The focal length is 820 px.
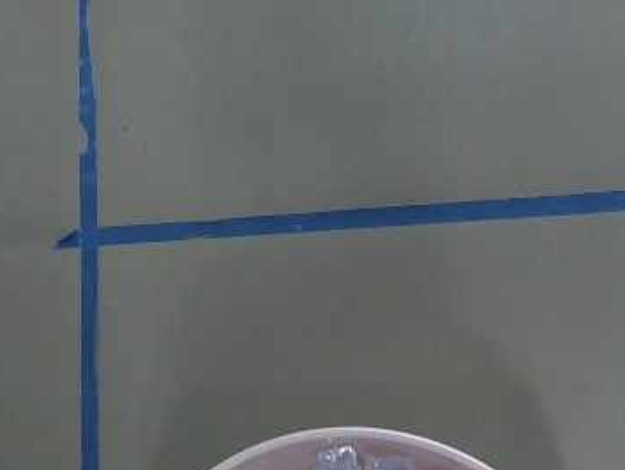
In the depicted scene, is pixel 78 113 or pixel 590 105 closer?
pixel 590 105

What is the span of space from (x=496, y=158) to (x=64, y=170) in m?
0.232

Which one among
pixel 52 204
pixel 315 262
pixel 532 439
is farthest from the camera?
pixel 52 204

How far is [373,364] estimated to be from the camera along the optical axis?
41.1 cm

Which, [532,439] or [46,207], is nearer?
[532,439]

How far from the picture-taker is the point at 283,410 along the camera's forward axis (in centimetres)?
41.8

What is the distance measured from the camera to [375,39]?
423mm

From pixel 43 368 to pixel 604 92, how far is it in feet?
1.065

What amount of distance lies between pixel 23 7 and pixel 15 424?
0.750 feet

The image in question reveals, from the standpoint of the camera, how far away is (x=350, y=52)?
42.5 cm

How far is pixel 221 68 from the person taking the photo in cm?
43.7

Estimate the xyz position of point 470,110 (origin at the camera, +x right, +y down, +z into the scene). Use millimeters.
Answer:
(81, -64, 411)

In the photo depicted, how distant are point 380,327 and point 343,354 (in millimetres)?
23

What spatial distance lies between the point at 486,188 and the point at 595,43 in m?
0.092

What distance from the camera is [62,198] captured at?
17.66 inches

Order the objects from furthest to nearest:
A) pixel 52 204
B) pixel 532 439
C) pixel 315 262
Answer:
pixel 52 204, pixel 315 262, pixel 532 439

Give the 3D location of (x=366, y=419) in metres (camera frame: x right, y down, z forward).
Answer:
(0.027, 0.092, 0.411)

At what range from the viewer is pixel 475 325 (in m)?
0.404

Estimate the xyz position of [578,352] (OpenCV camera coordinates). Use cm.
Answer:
(12.9, 5.7, 39.4)

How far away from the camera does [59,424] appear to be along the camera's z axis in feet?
1.444

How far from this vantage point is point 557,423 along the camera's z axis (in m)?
0.394

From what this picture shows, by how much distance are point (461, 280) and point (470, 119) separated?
0.268ft

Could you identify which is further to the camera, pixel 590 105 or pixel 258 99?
pixel 258 99
